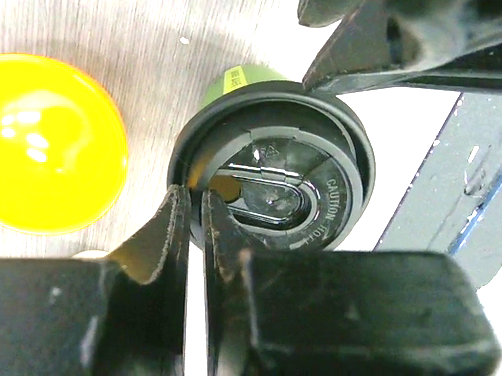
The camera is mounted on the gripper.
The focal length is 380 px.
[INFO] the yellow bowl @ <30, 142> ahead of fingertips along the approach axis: 83 millimetres
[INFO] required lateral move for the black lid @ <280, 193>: right
